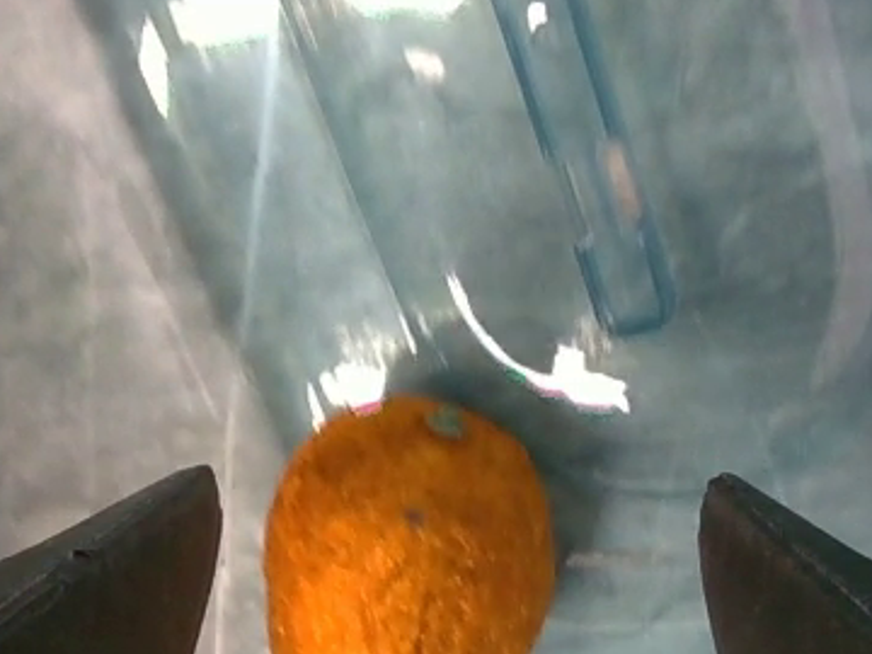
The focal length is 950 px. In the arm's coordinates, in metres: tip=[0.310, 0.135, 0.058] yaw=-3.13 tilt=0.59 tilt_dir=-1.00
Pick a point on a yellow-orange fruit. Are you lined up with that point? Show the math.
Yellow-orange fruit: at (410, 534)
Spot straight below the gripper: (541, 387)
Error right in the picture ≈ -0.010 m
Error up in the picture ≈ -0.012 m
Picture right, in the arm's axes = (cos(yaw), sin(yaw)) = (cos(-3.13), sin(-3.13)) = (-1.000, -0.012)
Picture up, in the arm's axes = (-sin(yaw), cos(yaw)) = (0.012, -1.000)
Move = error right × picture right + error up × picture up = -0.010 × (-1.000, -0.012) + (-0.012) × (0.012, -1.000) = (0.010, 0.012) m
New position = tip + move = (0.310, 0.135) + (0.010, 0.012) = (0.320, 0.147) m
Length of the move = √(0.010² + 0.012²) = 0.016 m
Lined up (within 0.02 m)? 0.016 < 0.02, so yes
